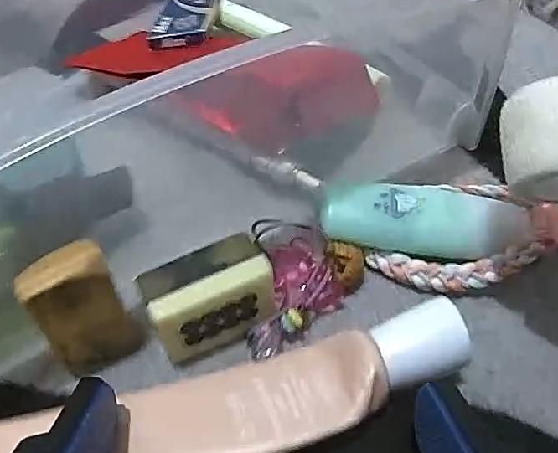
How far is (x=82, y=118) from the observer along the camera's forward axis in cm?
10.0

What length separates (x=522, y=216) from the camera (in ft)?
0.523

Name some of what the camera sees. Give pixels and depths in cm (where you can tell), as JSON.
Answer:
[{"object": "cream tile", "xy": [204, 293], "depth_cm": 12.9}, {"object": "braided band", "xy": [469, 268]}, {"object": "wooden block", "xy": [79, 302], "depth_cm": 12.1}, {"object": "mint bottle", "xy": [412, 218], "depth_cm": 15.4}, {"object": "long beige tube", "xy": [217, 424], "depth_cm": 12.0}]

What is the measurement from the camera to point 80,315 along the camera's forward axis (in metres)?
0.124

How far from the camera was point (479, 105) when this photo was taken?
0.609 ft

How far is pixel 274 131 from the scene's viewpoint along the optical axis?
13.6 centimetres

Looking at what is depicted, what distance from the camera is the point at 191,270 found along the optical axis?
0.134 meters

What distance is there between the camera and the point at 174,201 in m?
0.134

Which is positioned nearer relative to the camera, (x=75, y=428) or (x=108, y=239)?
(x=75, y=428)

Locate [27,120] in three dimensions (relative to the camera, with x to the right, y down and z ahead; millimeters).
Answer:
(-117, -51, 218)

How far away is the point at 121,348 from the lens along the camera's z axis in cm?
14.1

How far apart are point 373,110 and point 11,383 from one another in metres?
0.139

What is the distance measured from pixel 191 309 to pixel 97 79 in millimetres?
156

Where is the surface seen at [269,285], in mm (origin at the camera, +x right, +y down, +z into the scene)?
(-3, 16, 137)

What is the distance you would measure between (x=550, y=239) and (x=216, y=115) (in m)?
0.114

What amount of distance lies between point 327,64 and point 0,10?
0.548 feet

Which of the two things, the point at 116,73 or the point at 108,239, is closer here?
the point at 108,239
